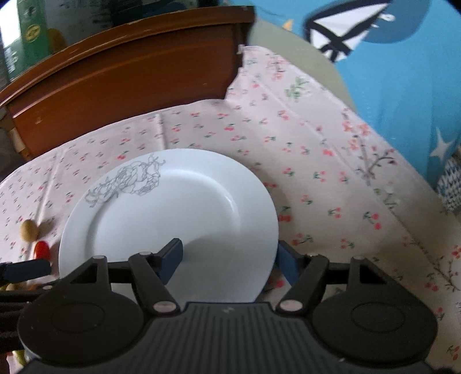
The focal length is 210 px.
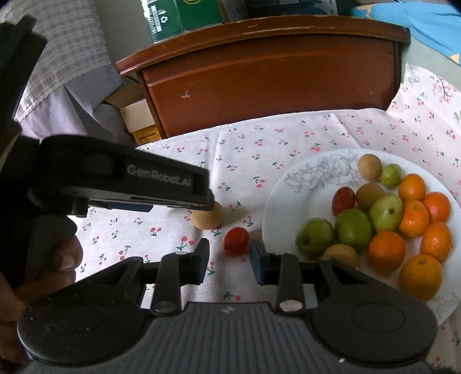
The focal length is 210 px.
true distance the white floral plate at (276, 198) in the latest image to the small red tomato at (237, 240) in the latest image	2.1 in.
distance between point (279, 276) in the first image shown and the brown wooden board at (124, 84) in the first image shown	13.2 in.
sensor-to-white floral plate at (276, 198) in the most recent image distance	7.2 in.
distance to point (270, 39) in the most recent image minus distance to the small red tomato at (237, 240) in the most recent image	3.0 in.
